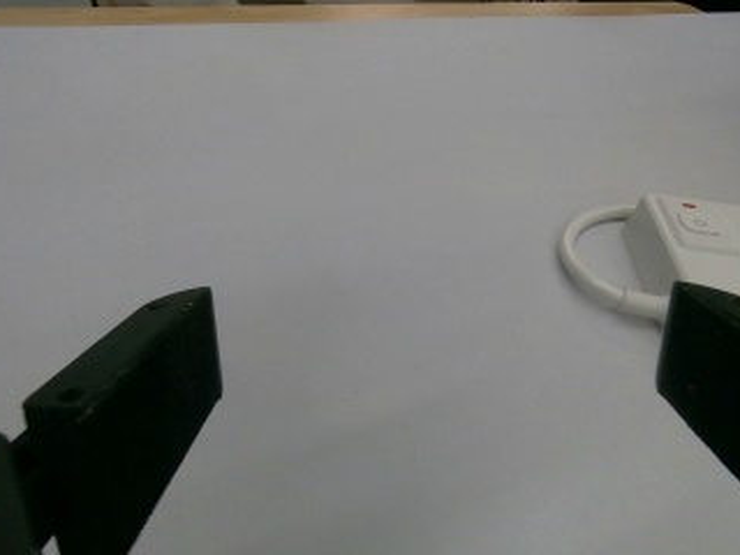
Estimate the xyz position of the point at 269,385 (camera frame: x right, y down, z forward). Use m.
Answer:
(-0.035, 0.037, 0.175)

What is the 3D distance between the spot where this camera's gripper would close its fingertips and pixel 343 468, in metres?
0.074

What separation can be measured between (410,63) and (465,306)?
23.7cm

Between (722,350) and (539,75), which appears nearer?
(722,350)

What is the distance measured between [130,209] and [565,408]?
0.203 metres

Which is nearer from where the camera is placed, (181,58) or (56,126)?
(56,126)

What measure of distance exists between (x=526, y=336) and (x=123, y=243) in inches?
6.81

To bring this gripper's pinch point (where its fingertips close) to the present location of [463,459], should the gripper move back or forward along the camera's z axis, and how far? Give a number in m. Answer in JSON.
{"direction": "forward", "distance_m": 0.051}

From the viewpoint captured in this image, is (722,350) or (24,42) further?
(24,42)

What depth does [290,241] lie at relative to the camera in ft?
0.742

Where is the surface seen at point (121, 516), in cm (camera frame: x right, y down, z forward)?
(-3.2, 3.1, 6.5)

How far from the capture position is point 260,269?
0.699 ft

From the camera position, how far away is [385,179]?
26.7 cm

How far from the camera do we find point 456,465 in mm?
161

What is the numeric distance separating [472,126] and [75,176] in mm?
226

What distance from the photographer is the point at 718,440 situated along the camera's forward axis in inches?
3.02

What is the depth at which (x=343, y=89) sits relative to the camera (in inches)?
13.14

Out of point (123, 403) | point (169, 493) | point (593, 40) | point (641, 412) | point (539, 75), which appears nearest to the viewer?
point (123, 403)

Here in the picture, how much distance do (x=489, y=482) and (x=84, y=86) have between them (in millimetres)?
310

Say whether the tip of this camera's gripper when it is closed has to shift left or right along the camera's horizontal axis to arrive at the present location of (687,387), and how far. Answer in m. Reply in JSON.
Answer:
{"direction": "right", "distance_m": 0.039}

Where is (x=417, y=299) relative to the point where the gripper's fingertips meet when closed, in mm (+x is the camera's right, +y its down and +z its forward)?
(6, 3, 98)

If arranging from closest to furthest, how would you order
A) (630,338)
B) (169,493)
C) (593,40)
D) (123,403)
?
(123,403) < (169,493) < (630,338) < (593,40)

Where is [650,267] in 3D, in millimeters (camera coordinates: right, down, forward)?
(128, -5, 223)

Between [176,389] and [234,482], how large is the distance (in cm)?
8.7

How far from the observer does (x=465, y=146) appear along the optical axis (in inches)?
11.76

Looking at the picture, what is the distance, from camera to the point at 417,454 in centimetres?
16.3

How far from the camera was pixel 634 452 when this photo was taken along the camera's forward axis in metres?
0.170
